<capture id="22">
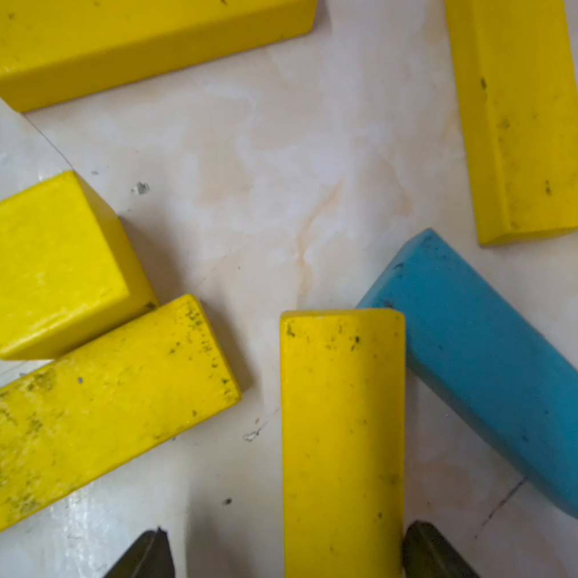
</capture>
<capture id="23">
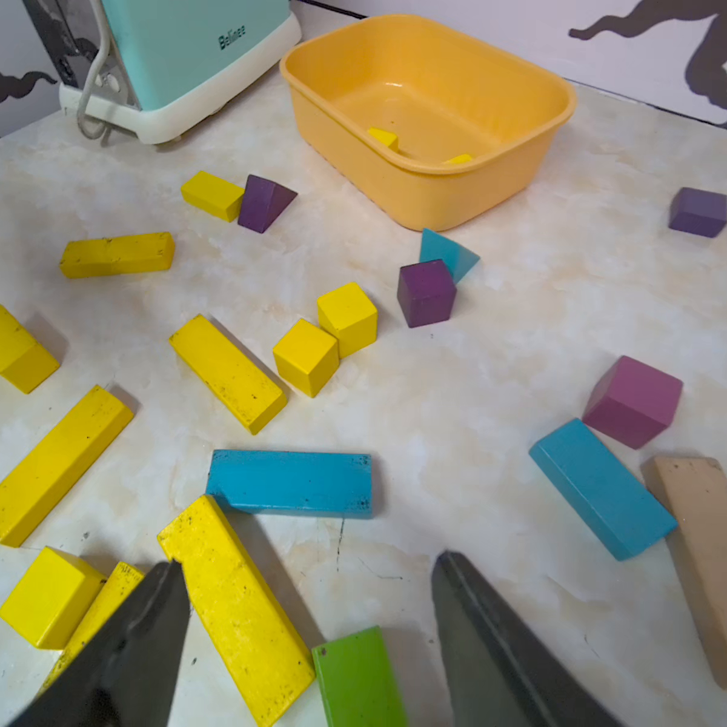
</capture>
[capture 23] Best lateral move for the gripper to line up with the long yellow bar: left.
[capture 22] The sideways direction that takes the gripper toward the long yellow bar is right.
